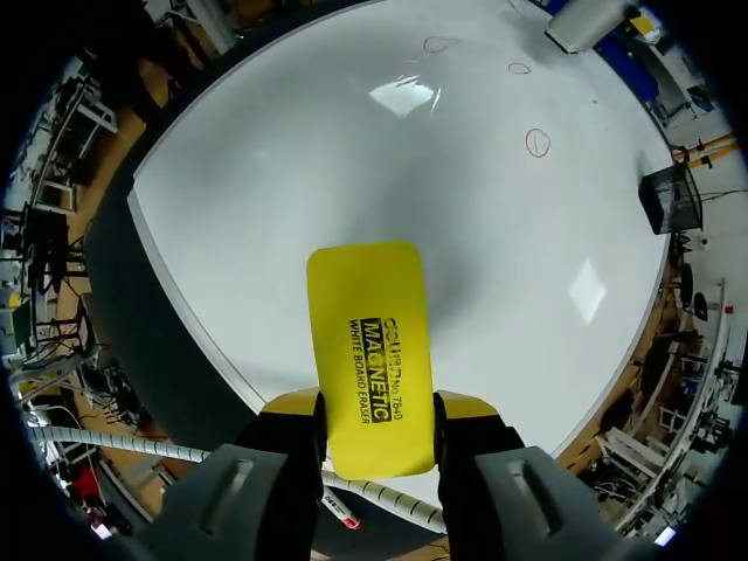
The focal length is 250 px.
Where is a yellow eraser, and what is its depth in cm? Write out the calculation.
Position in the image: (367, 286)
Edges: (316, 366), (429, 355)
Apparent size = √((429 - 316)² + (366 - 355)²) = 114 px
Physical size ≈ 4.7 cm
Depth = focal length × physical size / apparent size = 250 × 4.7 / 114 = 10.3 cm
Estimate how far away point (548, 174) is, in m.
0.17
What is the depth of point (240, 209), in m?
0.17
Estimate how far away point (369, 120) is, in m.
0.17
